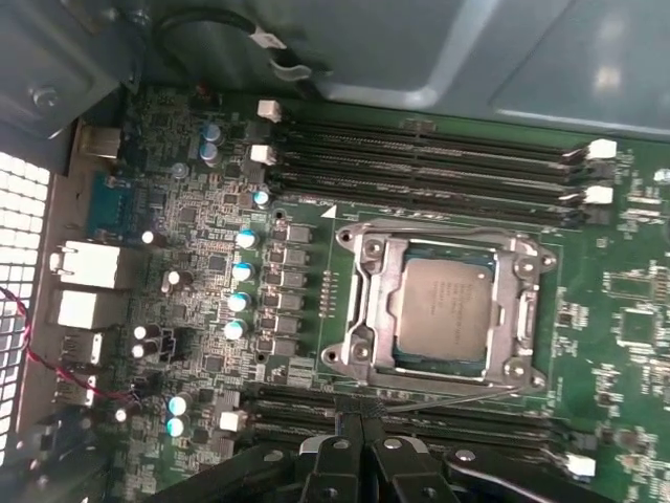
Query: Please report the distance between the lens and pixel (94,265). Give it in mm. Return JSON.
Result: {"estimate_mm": 165}
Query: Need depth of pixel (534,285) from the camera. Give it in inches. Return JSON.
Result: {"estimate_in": 7.4}
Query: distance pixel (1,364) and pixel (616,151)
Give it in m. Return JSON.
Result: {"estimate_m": 0.275}
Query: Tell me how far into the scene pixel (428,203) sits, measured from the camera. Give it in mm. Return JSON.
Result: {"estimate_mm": 195}
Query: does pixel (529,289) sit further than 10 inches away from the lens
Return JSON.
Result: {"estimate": false}
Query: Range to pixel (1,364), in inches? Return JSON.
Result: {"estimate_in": 5.8}
